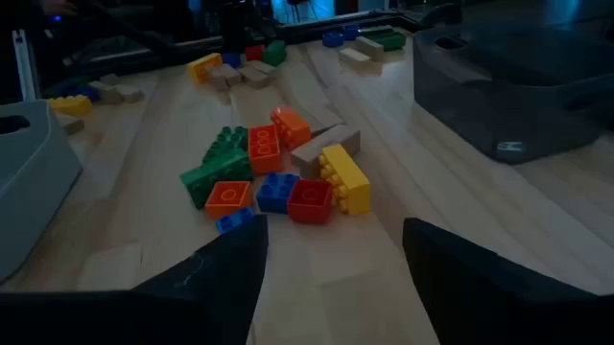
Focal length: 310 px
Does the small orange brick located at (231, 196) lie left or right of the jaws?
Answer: left
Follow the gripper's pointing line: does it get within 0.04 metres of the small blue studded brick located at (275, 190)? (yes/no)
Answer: No
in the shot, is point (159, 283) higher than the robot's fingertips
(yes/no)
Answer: No
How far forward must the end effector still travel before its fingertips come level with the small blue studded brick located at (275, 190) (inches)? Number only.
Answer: 6.2
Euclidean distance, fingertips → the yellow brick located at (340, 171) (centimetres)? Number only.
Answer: 16.3
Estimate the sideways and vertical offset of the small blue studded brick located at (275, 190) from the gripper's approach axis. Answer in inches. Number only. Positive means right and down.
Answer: -1.6, 2.1
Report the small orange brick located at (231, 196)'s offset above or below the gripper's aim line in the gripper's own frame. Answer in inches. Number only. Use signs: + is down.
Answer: 2.3
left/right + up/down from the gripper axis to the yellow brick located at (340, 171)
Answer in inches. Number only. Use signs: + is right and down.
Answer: 0.6, 1.4
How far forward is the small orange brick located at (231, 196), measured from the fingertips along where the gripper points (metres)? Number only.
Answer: 0.153
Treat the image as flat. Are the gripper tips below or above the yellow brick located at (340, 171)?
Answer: Below
